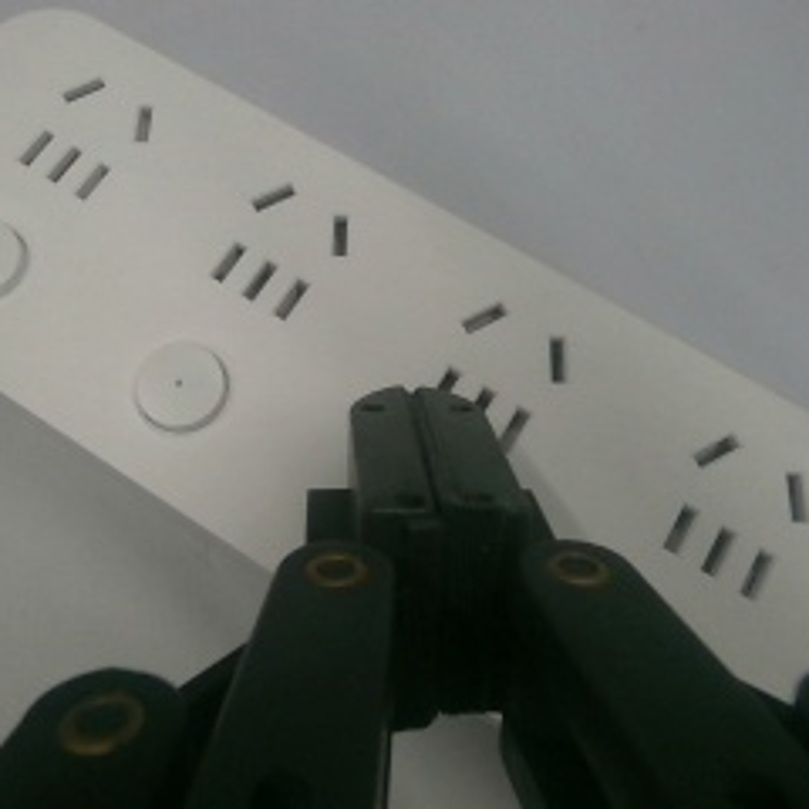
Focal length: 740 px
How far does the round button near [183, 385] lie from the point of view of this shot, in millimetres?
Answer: 117 millimetres
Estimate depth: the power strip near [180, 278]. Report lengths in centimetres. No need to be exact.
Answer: 12 centimetres
